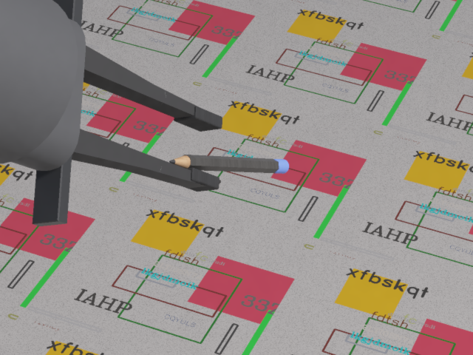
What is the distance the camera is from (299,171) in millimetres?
2285

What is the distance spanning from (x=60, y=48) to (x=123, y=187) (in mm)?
1596

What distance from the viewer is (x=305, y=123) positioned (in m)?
2.375

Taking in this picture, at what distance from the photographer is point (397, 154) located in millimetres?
2325

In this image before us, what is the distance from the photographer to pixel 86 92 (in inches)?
95.00

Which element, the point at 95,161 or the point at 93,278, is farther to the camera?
the point at 93,278

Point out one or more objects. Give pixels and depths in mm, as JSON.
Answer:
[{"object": "pencil", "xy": [232, 163], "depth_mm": 791}]

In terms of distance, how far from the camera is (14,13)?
629 millimetres

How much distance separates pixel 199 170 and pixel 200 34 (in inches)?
70.83

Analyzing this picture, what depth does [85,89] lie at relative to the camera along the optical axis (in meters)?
2.419

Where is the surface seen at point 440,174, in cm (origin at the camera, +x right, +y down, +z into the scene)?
(27.8, -0.5, 229.3)

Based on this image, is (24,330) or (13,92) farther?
(24,330)

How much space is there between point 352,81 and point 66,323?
2.168 ft

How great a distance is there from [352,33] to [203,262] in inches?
23.41

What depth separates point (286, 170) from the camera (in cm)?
83.0

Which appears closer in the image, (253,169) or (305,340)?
(253,169)

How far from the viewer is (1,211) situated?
7.178 feet

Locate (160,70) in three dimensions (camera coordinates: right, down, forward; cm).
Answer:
(-11.1, -15.7, 246.6)
